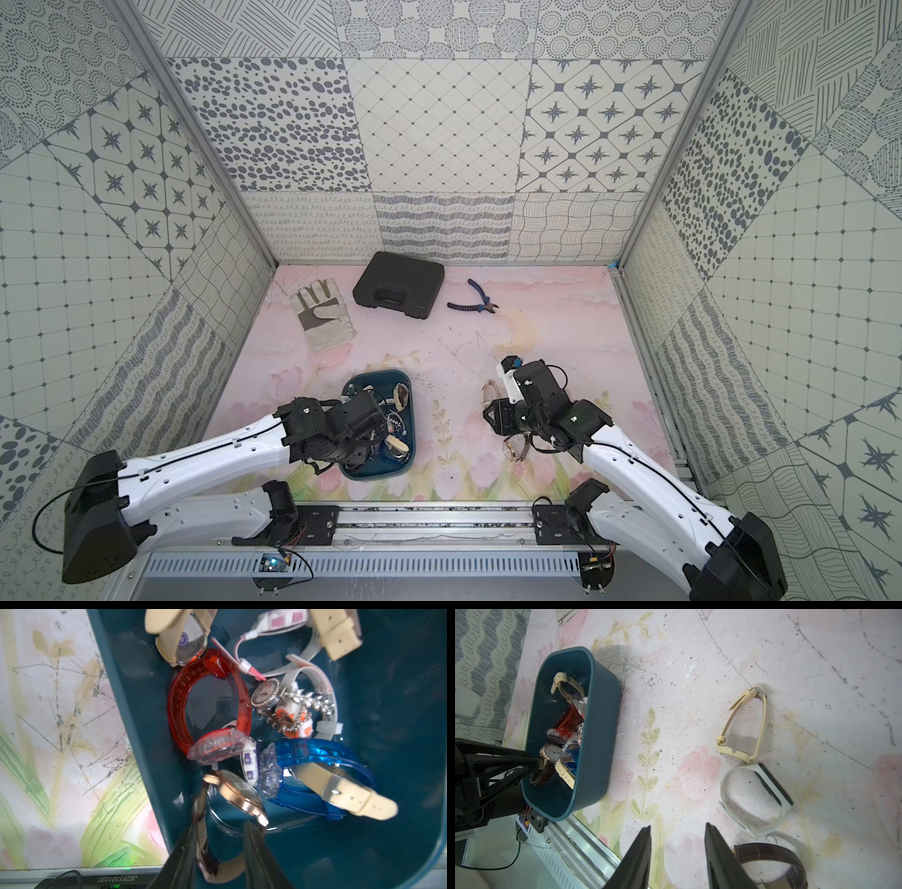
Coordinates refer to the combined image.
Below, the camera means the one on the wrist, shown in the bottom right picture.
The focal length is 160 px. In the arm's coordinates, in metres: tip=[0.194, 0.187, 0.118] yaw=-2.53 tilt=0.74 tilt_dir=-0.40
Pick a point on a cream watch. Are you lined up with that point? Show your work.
Cream watch: at (743, 729)
Where the gripper would land if it went straight down: (715, 803)
Gap right in the picture ≈ 0.035 m
Gap up in the picture ≈ 0.080 m
Picture right, in the arm's axes = (cos(yaw), sin(yaw)) = (cos(-2.53), sin(-2.53)) = (-0.819, -0.574)
Picture up, in the arm's axes = (-sin(yaw), cos(yaw)) = (0.574, -0.819)
Move = gap right · picture right + gap up · picture up = 0.035 · (-0.819, -0.574) + 0.080 · (0.574, -0.819) = (0.017, -0.086) m
Goal = tip + move = (0.194, 0.187) + (0.017, -0.086) = (0.211, 0.101) m
Length of the move = √(0.017² + (-0.086)²) = 0.088 m
Lined up (within 0.02 m)? 0.088 ≥ 0.02, so no
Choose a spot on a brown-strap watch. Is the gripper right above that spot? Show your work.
Brown-strap watch: at (774, 856)
Where the gripper would land if it went straight down: (715, 803)
Gap right in the picture ≈ 0.057 m
Gap up in the picture ≈ -0.034 m
Picture right, in the arm's axes = (cos(yaw), sin(yaw)) = (cos(-2.53), sin(-2.53)) = (-0.819, -0.574)
Picture up, in the arm's axes = (-sin(yaw), cos(yaw)) = (0.574, -0.819)
Move = gap right · picture right + gap up · picture up = 0.057 · (-0.819, -0.574) + (-0.034) · (0.574, -0.819) = (-0.066, -0.005) m
Goal = tip + move = (0.194, 0.187) + (-0.066, -0.005) = (0.128, 0.182) m
Length of the move = √((-0.066)² + (-0.005)²) = 0.066 m
Lined up (within 0.02 m)? 0.066 ≥ 0.02, so no
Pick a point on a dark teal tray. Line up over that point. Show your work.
Dark teal tray: at (600, 745)
Where the gripper would land if it went straight down: (715, 803)
Gap right in the picture ≈ -0.164 m
Gap up in the picture ≈ 0.071 m
Picture right, in the arm's axes = (cos(yaw), sin(yaw)) = (cos(-2.53), sin(-2.53)) = (-0.819, -0.574)
Picture up, in the arm's axes = (-sin(yaw), cos(yaw)) = (0.574, -0.819)
Move = gap right · picture right + gap up · picture up = -0.164 · (-0.819, -0.574) + 0.071 · (0.574, -0.819) = (0.175, 0.036) m
Goal = tip + move = (0.194, 0.187) + (0.175, 0.036) = (0.369, 0.223) m
Length of the move = √(0.175² + 0.036²) = 0.179 m
Already lined up (within 0.02 m)? 0.179 ≥ 0.02, so no
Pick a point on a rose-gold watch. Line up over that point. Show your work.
Rose-gold watch: at (551, 751)
Where the gripper would land if it went straight down: (715, 803)
Gap right in the picture ≈ -0.283 m
Gap up in the picture ≈ 0.065 m
Picture right, in the arm's axes = (cos(yaw), sin(yaw)) = (cos(-2.53), sin(-2.53)) = (-0.819, -0.574)
Picture up, in the arm's axes = (-sin(yaw), cos(yaw)) = (0.574, -0.819)
Move = gap right · picture right + gap up · picture up = -0.283 · (-0.819, -0.574) + 0.065 · (0.574, -0.819) = (0.269, 0.109) m
Goal = tip + move = (0.194, 0.187) + (0.269, 0.109) = (0.463, 0.296) m
Length of the move = √(0.269² + 0.109²) = 0.290 m
Already lined up (within 0.02 m)? 0.290 ≥ 0.02, so no
